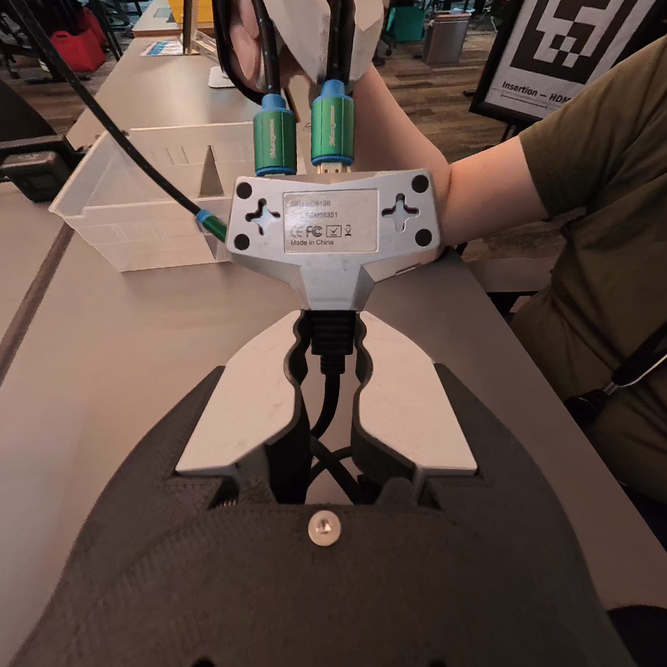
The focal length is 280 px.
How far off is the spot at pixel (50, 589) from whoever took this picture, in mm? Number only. 207
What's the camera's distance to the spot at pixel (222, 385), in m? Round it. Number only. 0.09
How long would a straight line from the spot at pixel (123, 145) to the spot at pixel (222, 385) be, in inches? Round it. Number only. 7
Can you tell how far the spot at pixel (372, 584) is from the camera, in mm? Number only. 43
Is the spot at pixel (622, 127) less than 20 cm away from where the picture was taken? No.
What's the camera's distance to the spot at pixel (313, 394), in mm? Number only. 295
